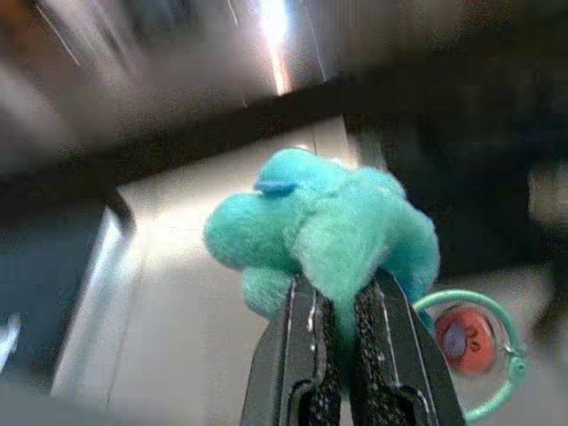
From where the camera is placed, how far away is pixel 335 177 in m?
0.109

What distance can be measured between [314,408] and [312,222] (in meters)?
0.045

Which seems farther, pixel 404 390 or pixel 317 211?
pixel 317 211

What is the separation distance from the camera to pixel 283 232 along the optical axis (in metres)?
0.101

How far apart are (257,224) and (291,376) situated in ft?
0.160

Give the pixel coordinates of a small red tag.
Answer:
(462,335)

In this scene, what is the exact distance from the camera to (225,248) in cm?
11.4

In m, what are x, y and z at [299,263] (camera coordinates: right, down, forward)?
(0.003, 0.014, 0.097)

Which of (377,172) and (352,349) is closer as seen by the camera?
(352,349)

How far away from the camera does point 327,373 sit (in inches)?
2.71

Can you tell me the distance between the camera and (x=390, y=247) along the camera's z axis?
9.3 cm

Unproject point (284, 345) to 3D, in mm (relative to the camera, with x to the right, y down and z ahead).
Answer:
(-1, 27, 72)

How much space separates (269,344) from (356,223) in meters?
0.036

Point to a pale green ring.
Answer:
(517, 366)

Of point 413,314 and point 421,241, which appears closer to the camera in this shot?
point 413,314

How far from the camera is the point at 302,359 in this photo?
0.069 meters

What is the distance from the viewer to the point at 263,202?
110 mm

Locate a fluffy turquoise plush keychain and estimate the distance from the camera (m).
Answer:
[327,226], 0.091 m

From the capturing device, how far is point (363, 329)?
76mm
